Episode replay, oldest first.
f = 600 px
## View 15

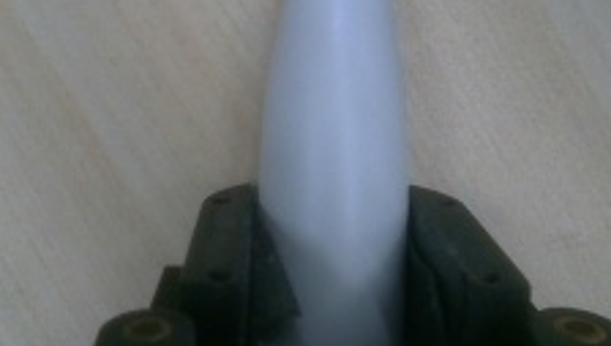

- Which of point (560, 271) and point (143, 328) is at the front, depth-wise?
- Point (143, 328).
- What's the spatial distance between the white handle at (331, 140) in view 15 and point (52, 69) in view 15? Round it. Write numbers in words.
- Six centimetres.
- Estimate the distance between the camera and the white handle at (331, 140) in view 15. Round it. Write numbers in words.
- Eight centimetres.
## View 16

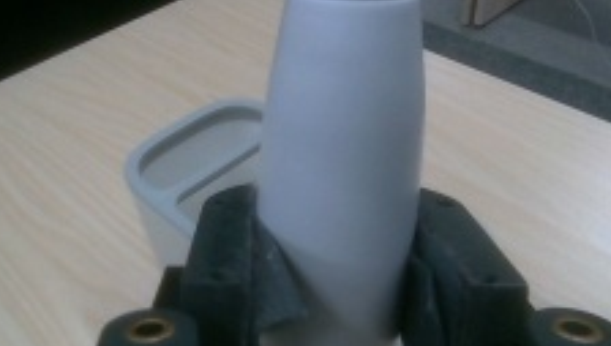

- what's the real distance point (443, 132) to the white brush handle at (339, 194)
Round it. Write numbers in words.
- Thirty-seven centimetres.
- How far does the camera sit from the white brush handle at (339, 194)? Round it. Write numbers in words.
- Eight centimetres.
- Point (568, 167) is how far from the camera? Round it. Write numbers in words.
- Forty-one centimetres.
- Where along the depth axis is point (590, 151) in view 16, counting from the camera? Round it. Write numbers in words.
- Forty-two centimetres.
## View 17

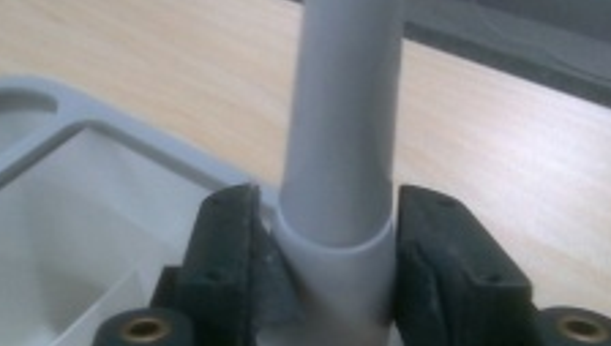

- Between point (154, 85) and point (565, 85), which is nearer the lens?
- Point (154, 85).
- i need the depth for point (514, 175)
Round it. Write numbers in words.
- Thirty-one centimetres.
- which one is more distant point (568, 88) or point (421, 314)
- Point (568, 88).
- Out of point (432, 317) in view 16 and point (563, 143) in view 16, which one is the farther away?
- Point (563, 143) in view 16.
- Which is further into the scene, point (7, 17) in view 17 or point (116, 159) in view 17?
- Point (7, 17) in view 17.
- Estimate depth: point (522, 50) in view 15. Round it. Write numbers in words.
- Eleven centimetres.
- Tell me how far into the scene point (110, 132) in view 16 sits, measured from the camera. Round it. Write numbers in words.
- Forty-five centimetres.
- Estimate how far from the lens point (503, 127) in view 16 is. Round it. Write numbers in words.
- Forty-four centimetres.
